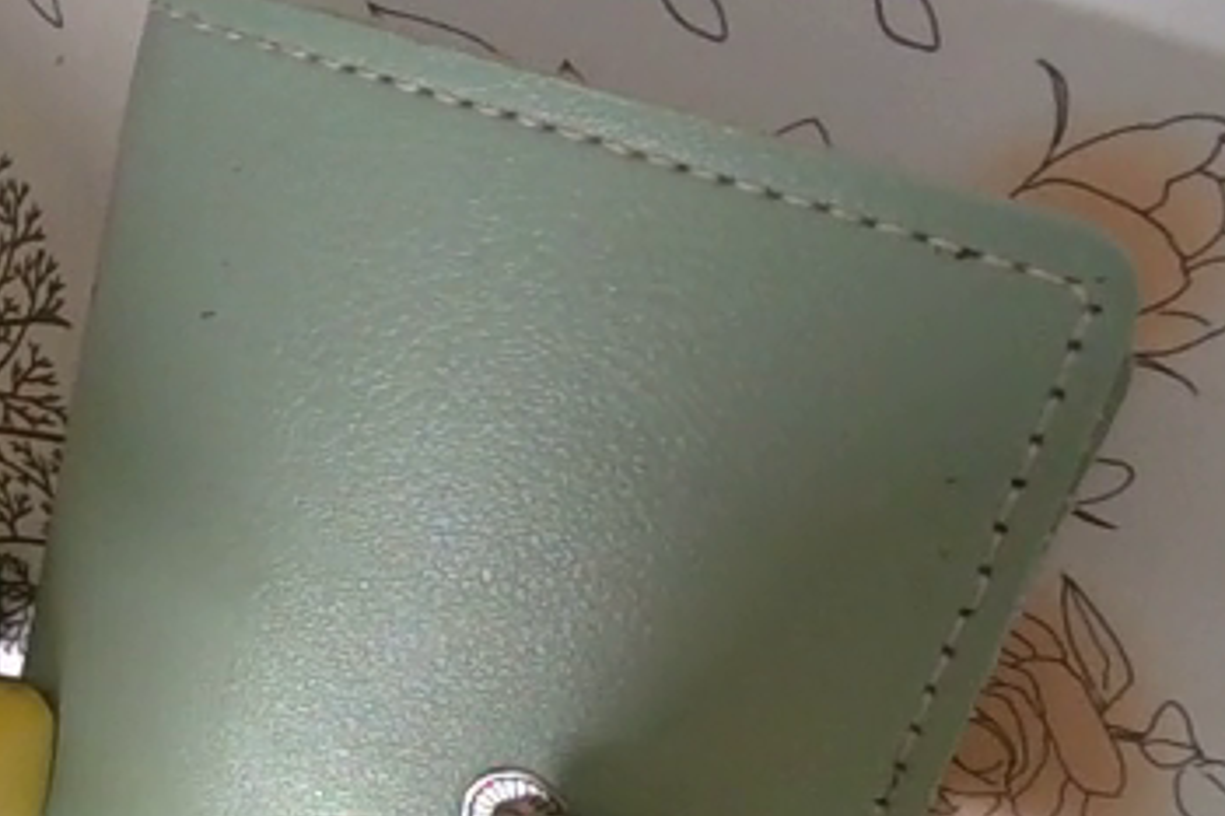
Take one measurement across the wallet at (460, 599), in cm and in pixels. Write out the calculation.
Physical size ~ 7.5 cm
Endpoints: (57, 523), (975, 696)
Size in pixels = sqrt((975 - 57)**2 + (696 - 523)**2) = 934 px
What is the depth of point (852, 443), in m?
0.088
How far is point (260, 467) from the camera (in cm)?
10.6
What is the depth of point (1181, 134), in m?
0.091
